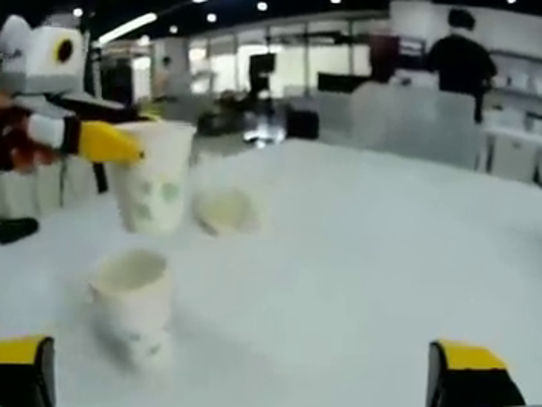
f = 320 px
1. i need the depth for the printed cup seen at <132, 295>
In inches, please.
About 8.6 inches from the camera.
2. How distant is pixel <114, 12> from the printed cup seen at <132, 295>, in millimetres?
Just about 6056 millimetres.
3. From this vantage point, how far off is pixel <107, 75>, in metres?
About 5.078 metres.
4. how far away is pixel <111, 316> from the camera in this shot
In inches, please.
8.7 inches.
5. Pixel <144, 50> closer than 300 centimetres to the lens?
no
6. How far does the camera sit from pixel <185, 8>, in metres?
The camera is 4.969 metres from pixel <185, 8>.
